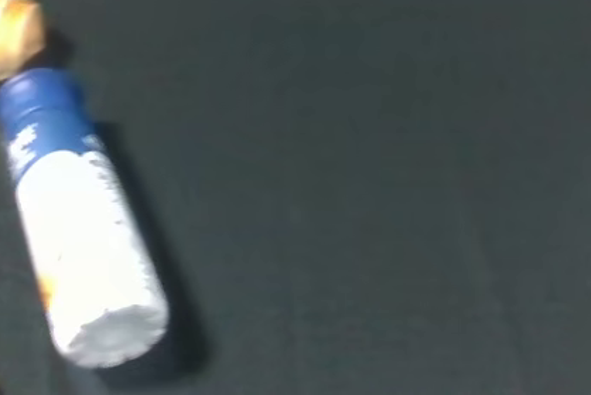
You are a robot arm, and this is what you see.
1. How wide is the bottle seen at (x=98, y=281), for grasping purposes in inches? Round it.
2in
